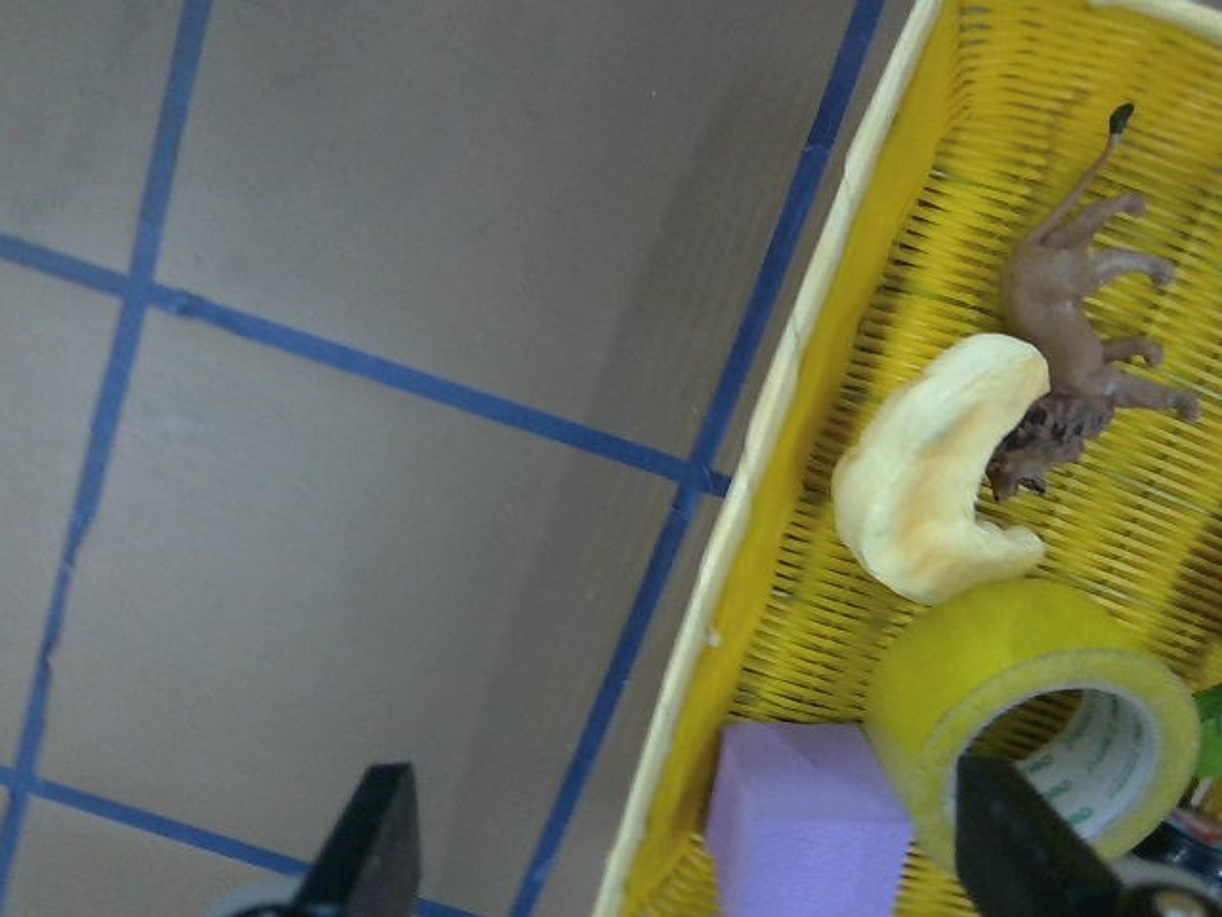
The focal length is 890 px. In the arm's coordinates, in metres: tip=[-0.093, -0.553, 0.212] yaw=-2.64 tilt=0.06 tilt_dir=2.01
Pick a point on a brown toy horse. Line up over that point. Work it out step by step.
Brown toy horse: at (1079, 335)
Where the gripper would land: (649, 516)
Offset right in the image ≈ 0.153 m
Offset up in the image ≈ 0.071 m
Image right, in the arm's axes = (cos(yaw), sin(yaw)) = (cos(-2.64), sin(-2.64)) = (-0.877, -0.481)
Image up, in the arm's axes = (-sin(yaw), cos(yaw)) = (0.481, -0.877)
Move = offset right × image right + offset up × image up = 0.153 × (-0.877, -0.481) + 0.071 × (0.481, -0.877) = (-0.100, -0.136) m
New position = tip + move = (-0.093, -0.553) + (-0.100, -0.136) = (-0.193, -0.689) m
Distance to move = √((-0.100)² + (-0.136)²) = 0.169 m
Lined up to begin with (within 0.02 m)? 0.169 ≥ 0.02, so no
